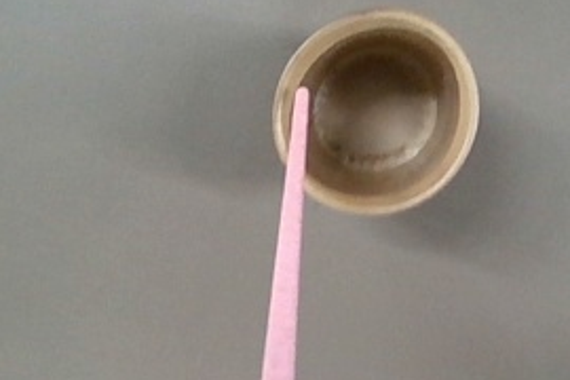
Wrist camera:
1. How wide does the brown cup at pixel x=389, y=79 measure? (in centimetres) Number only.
8.5
